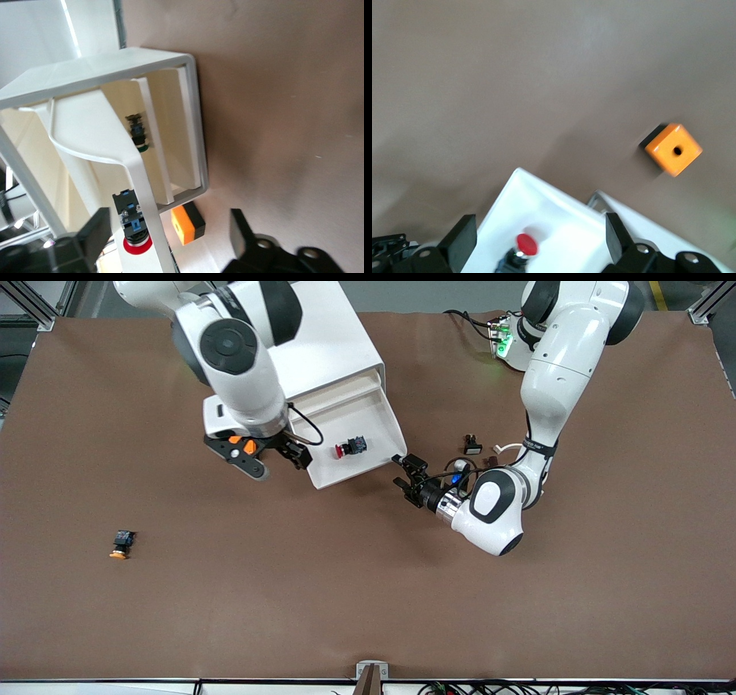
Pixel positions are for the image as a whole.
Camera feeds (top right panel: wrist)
Width across the button at x=525, y=245, please. [cm] Answer: About 3.7 cm.
Tell me how far into the scene the button at x=525, y=245 sits, measured from the camera. [cm] Answer: Approximately 32.1 cm.
